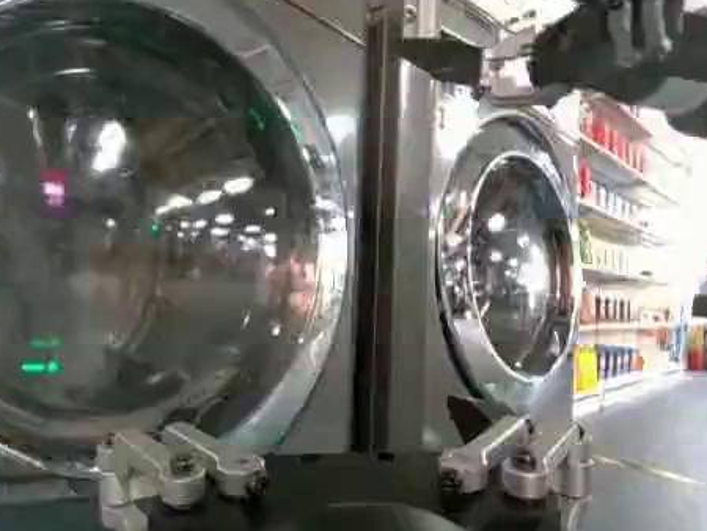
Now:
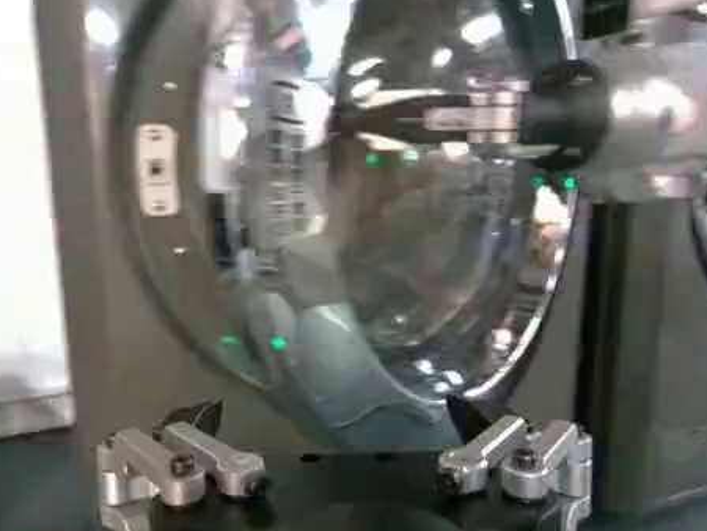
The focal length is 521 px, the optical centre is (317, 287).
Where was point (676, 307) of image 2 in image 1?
[436, 401]
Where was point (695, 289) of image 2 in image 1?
[450, 385]
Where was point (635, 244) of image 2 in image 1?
[397, 340]
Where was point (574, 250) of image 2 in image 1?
[341, 344]
